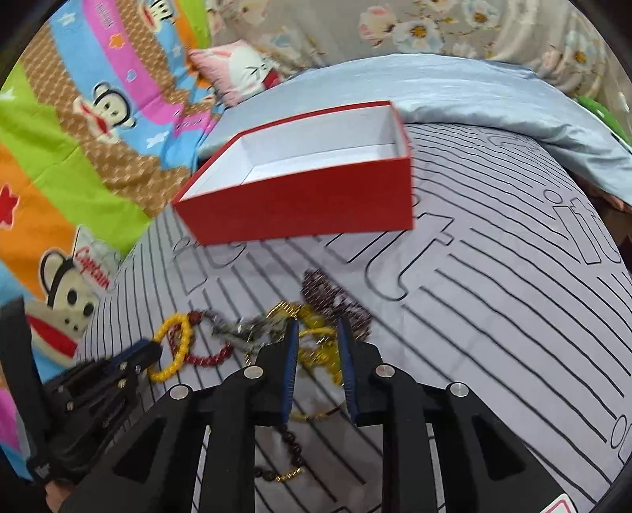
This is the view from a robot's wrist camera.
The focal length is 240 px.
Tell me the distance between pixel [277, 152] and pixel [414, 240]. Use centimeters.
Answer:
My estimate is 25.6 cm.
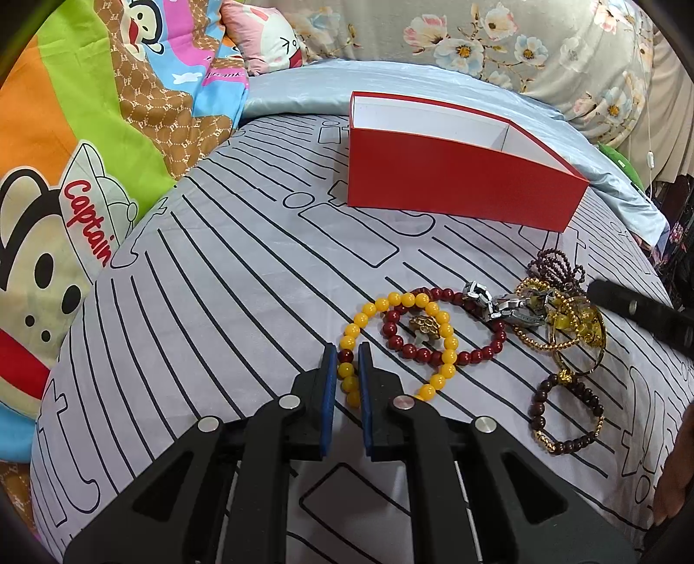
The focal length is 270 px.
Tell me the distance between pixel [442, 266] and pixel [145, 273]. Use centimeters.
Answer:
My estimate is 21.0 cm.
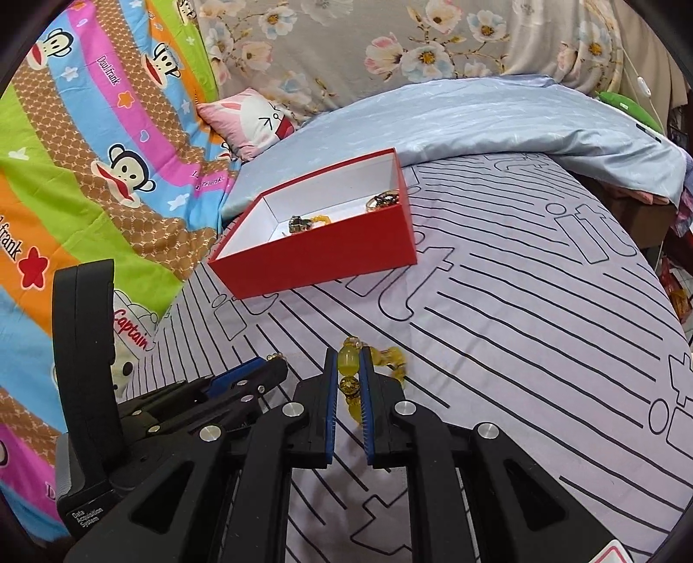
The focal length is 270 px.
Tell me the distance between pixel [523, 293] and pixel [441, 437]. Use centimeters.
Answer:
My estimate is 16.8 cm.
